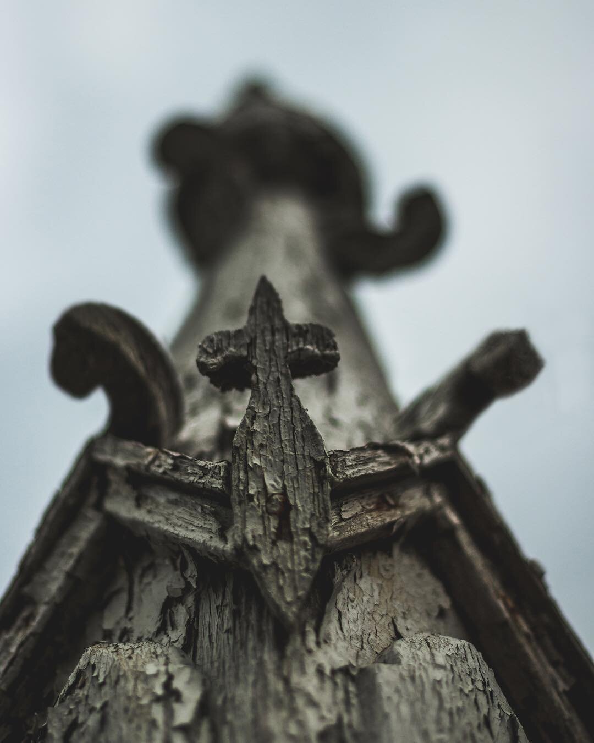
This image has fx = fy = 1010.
What is the depth value of the curled wooden scroll at pixel (472, 388) in centimetres? Answer: 67.0 cm
What is the depth value of pixel (427, 458) in centimetres? Answer: 59.7 cm
What is the depth value of pixel (138, 611) in centimetres? Answer: 56.7 cm
What is the depth value of the cross arm at pixel (225, 359) in centimetres? Answer: 56.7 cm
What is the depth value of the wooden apex ornament at pixel (275, 449) in centimetres? Answer: 53.3 cm
